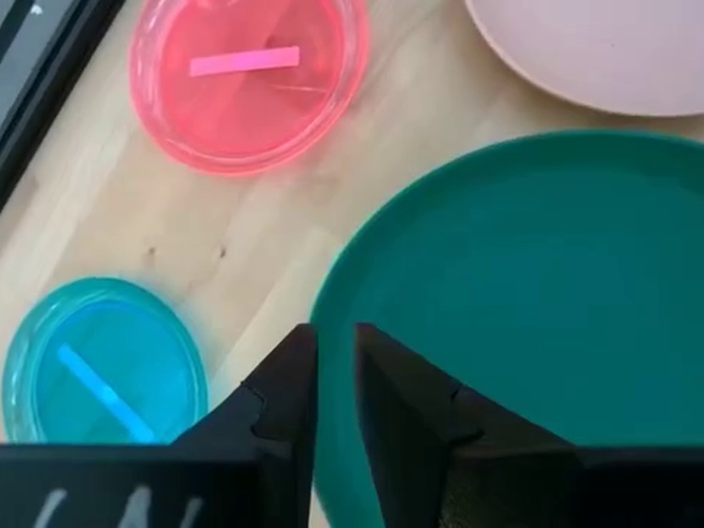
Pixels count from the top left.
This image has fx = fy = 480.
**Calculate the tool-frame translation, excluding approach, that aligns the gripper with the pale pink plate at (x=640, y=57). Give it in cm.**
right: 18.0 and up: 7.6

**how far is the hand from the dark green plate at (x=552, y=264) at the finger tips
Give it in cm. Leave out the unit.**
18.7

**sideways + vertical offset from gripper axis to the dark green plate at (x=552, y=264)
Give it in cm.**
right: 12.7 and down: 2.6

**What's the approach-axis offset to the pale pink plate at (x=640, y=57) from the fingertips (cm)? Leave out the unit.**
18.1

